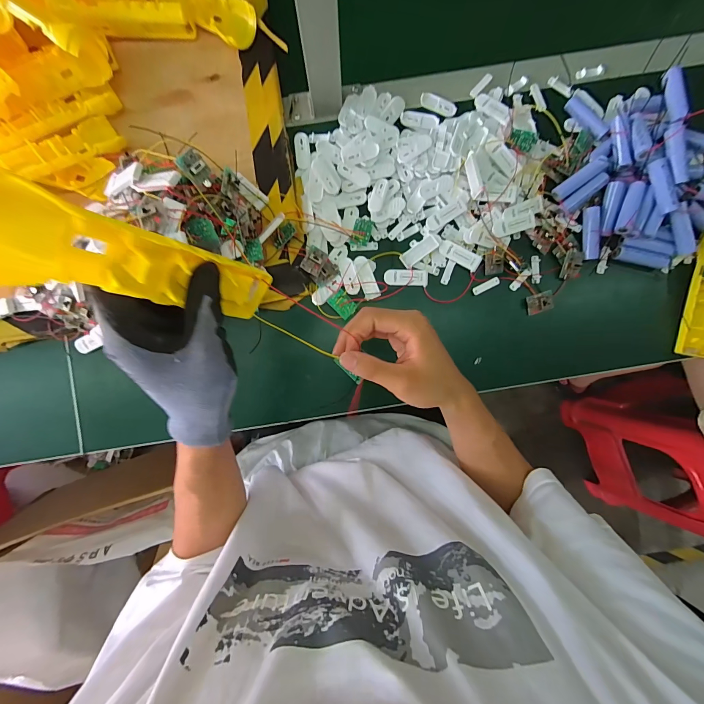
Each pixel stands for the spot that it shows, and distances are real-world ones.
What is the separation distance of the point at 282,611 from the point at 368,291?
0.344m

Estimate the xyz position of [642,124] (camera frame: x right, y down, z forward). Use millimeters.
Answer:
(349, -274, 390)

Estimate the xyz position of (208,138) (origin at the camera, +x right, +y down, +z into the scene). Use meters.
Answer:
(-0.180, -0.269, 0.408)

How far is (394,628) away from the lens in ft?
0.763

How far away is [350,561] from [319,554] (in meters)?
0.033

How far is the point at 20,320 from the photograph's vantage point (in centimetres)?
41.3

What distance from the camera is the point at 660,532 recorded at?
3.562 ft

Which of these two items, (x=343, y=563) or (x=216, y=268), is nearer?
(x=216, y=268)

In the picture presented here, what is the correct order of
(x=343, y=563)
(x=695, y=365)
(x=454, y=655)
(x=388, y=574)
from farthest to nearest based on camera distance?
(x=695, y=365)
(x=343, y=563)
(x=388, y=574)
(x=454, y=655)

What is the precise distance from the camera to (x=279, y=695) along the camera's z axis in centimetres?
18.9

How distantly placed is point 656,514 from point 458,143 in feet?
3.905

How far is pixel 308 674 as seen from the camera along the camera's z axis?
19.9 cm

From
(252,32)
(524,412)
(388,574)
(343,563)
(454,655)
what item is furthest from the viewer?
(524,412)

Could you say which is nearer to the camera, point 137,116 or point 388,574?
point 388,574

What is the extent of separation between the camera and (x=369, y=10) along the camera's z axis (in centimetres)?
56.7

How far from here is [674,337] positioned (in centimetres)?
42.9

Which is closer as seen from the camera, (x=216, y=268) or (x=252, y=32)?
(x=216, y=268)

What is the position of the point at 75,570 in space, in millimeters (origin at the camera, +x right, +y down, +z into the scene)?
(-645, 509, 755)

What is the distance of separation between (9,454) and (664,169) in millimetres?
928

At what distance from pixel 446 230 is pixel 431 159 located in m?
0.090

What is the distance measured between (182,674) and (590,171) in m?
0.618

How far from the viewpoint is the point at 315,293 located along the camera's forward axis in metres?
0.431

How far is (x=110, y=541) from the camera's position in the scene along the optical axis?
0.644 m
